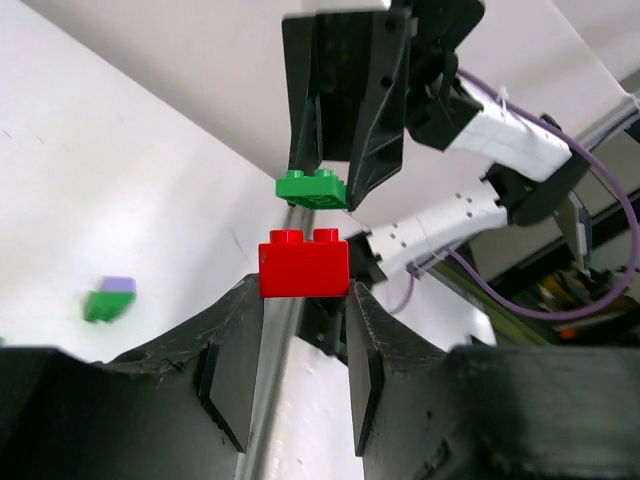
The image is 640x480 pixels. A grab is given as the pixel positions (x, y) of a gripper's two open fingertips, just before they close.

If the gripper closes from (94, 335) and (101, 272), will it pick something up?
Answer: Yes

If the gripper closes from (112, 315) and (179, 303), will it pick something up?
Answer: No

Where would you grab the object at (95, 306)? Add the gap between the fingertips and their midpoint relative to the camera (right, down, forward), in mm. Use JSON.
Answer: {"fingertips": [[80, 291], [135, 315]], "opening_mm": 63, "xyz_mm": [-241, 68, 445]}

